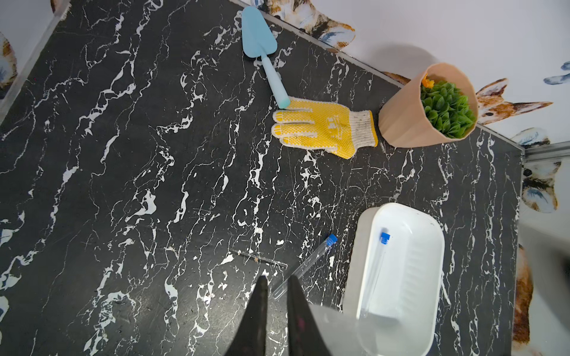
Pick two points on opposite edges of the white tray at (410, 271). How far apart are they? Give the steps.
Real span ≈ 16.9 cm
Edges: (348, 273), (440, 286)
Span in pixels = sqrt((440 - 348)^2 + (286 - 273)^2) = 93 px
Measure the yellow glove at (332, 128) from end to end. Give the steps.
Real span ≈ 23.6 cm
Edges: (273, 116), (377, 138)
Span in pixels = sqrt((377 - 273)^2 + (138 - 116)^2) = 106 px
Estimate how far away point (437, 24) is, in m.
0.373
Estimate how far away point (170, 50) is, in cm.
37.2
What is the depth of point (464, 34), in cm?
37.8
